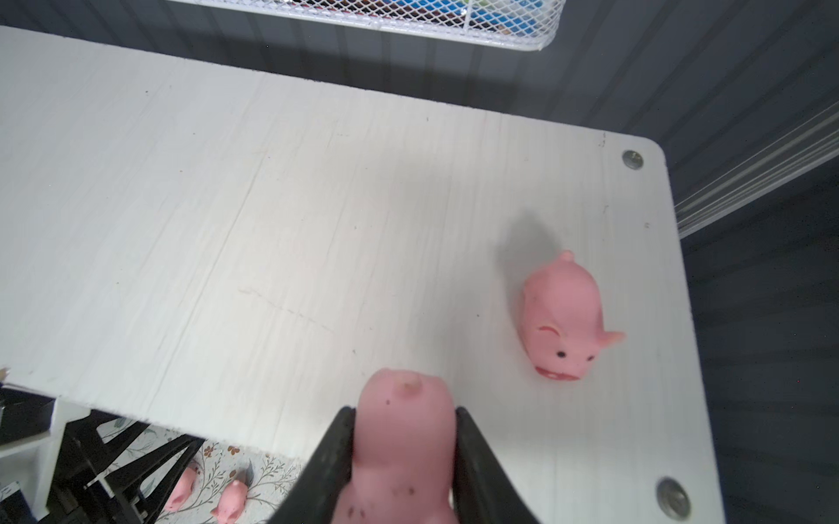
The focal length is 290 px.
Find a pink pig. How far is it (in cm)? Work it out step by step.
Location: (563, 335)
Edge pixels: (525, 348), (599, 294)
Size in pixels = sqrt((599 - 525)**2 + (348 - 294)**2) = 92 px
True size ~ 3.7 cm
Depth = focal length * true size / size in pixels = 290 * 3.7 / 92 = 11.7 cm
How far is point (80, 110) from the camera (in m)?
0.187
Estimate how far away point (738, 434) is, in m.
0.409
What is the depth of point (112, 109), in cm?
18.7
